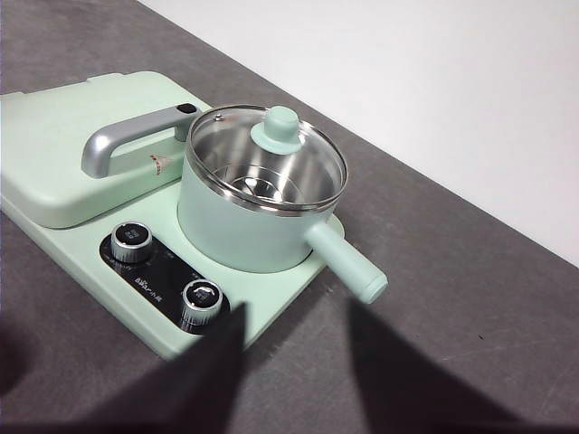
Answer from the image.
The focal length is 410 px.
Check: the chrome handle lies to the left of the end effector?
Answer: Yes
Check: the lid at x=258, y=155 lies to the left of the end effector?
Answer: Yes
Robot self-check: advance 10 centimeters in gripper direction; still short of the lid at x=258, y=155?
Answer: Yes
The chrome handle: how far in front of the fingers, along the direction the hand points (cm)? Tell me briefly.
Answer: Looks like 26.1 centimeters.
